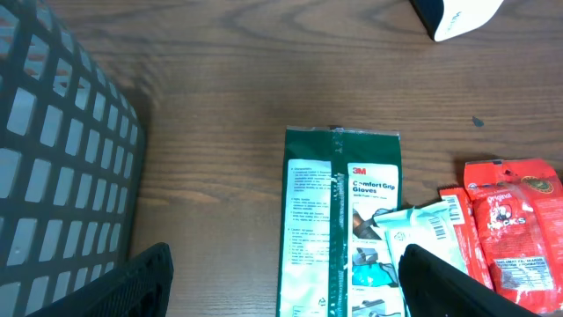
If the green packet at (343, 172) is towed to the left on screen, is it being pulled toward the red packet at (515, 189)? Format: JSON
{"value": "no"}

Which is nearer the left edge of the frame, the red packet at (515, 189) or the green packet at (343, 172)? Format: JSON
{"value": "the green packet"}

